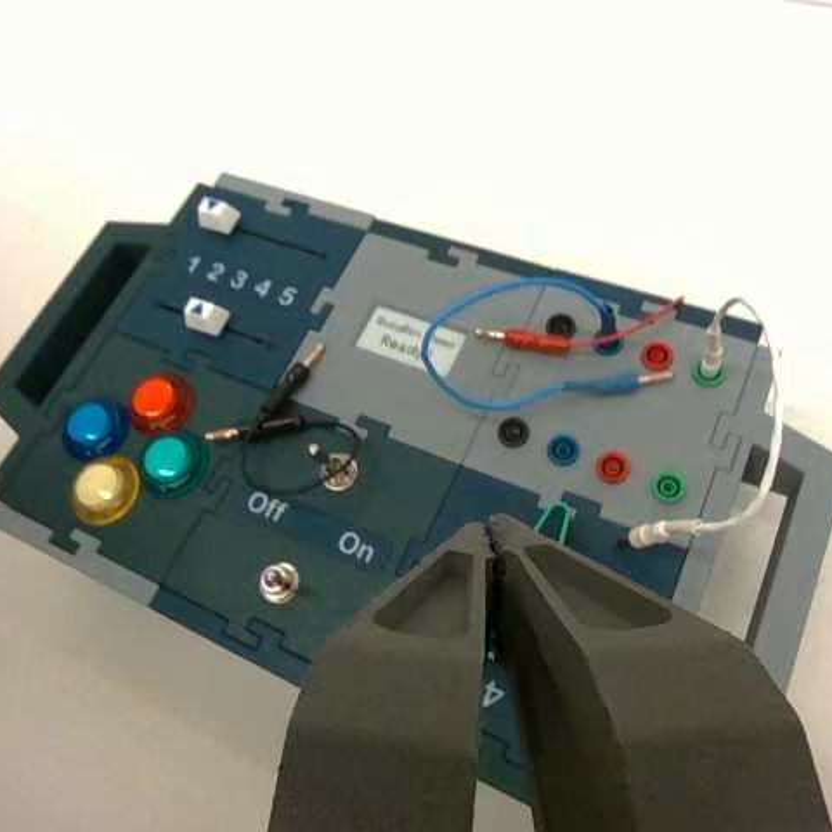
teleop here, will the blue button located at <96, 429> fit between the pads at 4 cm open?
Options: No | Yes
Yes
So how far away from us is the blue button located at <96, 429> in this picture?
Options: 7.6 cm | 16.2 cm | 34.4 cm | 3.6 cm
34.4 cm
